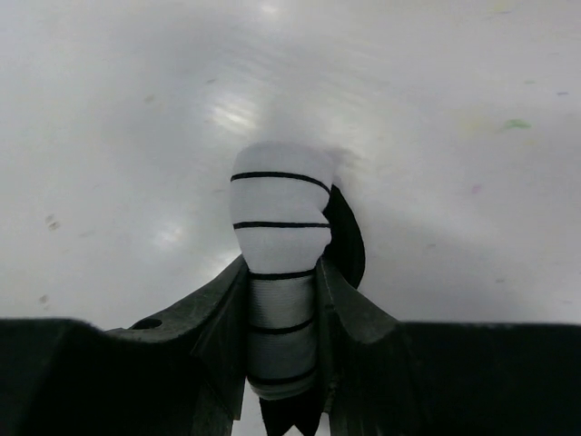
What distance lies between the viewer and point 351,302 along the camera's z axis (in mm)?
91

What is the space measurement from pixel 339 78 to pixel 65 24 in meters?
0.156

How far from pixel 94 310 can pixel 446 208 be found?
17.6 cm

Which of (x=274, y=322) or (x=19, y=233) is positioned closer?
(x=274, y=322)

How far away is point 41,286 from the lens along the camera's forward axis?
0.189m

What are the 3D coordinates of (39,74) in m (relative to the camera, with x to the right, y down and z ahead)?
(-0.144, -0.078, 0.196)

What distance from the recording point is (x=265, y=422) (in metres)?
0.124

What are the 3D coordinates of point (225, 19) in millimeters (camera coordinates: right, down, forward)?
(-35, -96, 173)

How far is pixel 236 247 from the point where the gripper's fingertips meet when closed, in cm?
2.9

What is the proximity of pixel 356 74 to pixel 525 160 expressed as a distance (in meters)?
0.078

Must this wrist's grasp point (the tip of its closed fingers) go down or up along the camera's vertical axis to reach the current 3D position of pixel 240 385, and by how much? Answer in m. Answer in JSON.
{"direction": "down", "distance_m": 0.031}

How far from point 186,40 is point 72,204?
0.104 m

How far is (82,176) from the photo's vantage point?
0.186 m

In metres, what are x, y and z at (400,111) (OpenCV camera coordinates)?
(0.044, -0.045, 0.153)

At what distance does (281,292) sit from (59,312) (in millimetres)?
139

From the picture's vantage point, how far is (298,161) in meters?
0.126

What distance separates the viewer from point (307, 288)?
12.4cm

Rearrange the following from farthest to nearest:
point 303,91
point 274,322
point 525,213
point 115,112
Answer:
point 115,112 > point 303,91 > point 525,213 > point 274,322

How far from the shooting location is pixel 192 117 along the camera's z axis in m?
0.174

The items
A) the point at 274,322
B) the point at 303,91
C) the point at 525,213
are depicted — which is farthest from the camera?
the point at 303,91

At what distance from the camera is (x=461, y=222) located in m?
0.146

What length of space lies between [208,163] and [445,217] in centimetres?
11.0

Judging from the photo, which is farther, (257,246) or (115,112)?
(115,112)

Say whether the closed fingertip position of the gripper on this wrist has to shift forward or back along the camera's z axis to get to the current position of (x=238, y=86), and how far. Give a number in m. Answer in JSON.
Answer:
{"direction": "forward", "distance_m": 0.021}

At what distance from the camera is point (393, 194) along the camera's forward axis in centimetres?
15.2

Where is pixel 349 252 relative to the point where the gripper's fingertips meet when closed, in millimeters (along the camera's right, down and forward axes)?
(27, -3, 0)

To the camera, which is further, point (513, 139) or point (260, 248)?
point (513, 139)
